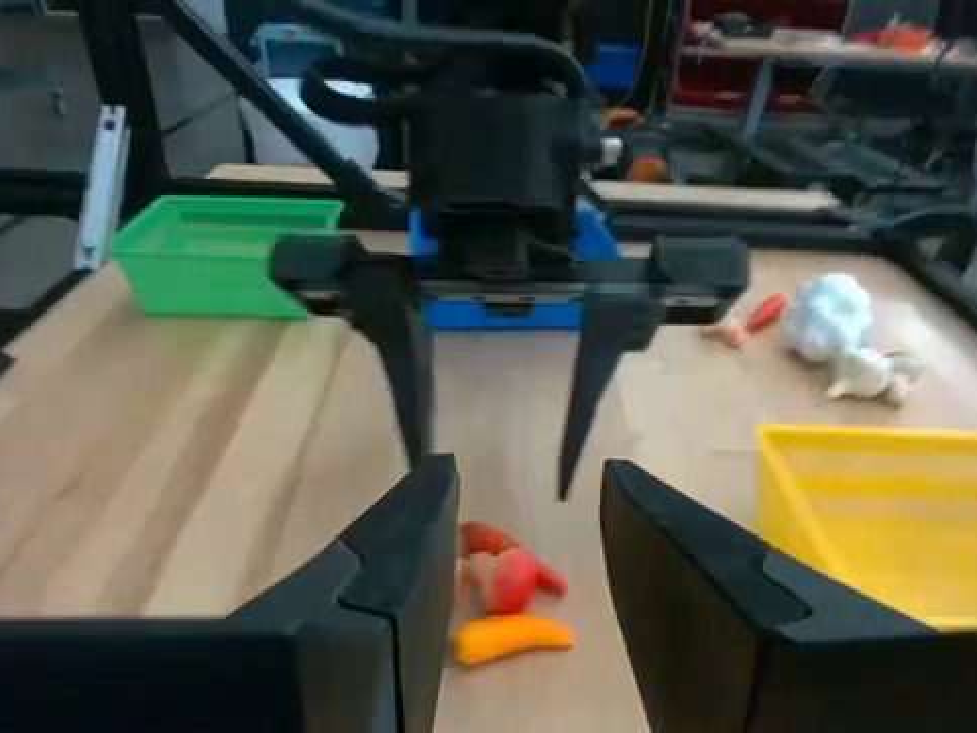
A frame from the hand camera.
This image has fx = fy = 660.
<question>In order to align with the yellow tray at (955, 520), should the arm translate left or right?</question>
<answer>right</answer>
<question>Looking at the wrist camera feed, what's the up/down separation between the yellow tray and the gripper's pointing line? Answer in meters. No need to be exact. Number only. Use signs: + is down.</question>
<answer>0.13</answer>
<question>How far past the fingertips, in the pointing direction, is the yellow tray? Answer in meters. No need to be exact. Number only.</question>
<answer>0.19</answer>
